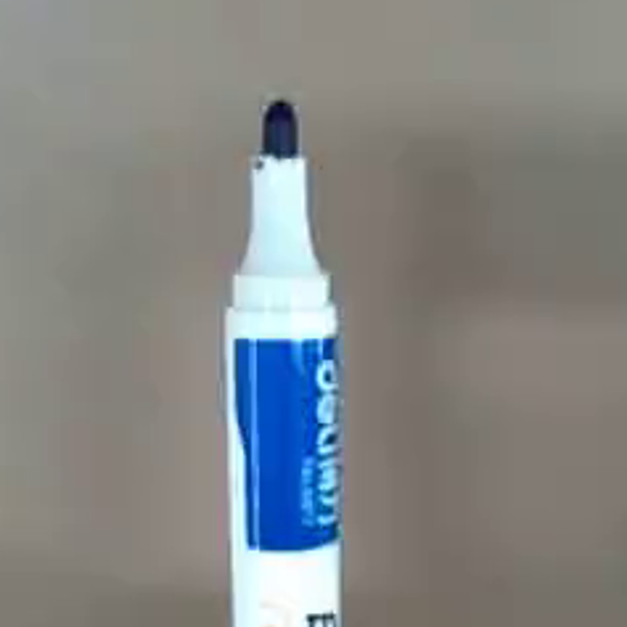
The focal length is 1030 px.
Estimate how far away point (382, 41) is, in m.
0.182
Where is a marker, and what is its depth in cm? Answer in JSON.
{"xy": [281, 318], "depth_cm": 12.7}
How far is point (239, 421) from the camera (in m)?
0.131
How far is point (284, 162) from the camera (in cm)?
12.9
